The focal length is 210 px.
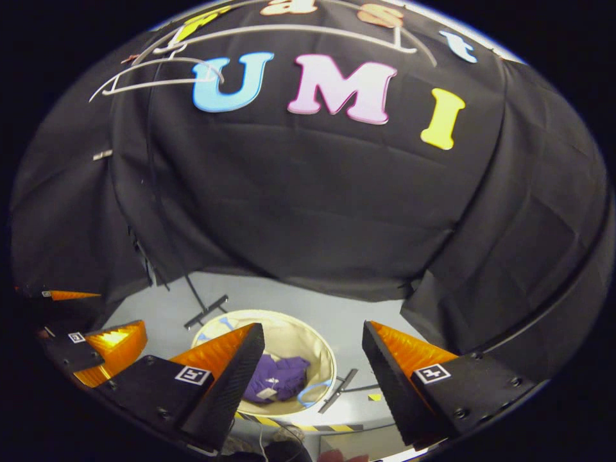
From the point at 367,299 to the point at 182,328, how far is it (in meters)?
1.05

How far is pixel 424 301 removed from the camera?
0.97m

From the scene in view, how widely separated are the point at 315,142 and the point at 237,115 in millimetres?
299

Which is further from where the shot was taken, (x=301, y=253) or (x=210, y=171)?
(x=301, y=253)

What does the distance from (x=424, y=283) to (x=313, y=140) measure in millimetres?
1008

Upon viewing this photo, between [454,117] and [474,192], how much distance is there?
412 mm

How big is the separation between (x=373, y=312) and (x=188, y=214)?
3.735 feet

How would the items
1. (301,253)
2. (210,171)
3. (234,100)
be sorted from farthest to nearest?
(301,253), (210,171), (234,100)

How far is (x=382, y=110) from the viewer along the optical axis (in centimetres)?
55.1

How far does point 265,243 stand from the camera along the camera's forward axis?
36.91 inches

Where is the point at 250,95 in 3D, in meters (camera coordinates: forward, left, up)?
(0.530, 0.196, 0.522)

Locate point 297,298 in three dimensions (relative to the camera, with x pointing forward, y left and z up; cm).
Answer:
(105.4, 5.8, -41.2)

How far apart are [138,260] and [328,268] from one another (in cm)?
119.2

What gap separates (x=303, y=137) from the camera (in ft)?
2.08

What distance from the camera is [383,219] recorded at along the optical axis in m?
0.82

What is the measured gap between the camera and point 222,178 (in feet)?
2.42

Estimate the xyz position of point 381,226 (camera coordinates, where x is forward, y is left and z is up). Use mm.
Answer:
(850, -320, 22)

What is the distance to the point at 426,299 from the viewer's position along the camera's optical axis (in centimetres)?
95.9

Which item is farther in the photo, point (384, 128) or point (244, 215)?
point (244, 215)

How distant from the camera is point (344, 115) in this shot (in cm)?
57.5

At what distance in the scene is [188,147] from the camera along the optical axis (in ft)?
2.13

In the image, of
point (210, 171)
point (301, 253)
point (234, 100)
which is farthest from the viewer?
point (301, 253)

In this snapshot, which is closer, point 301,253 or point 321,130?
point 321,130
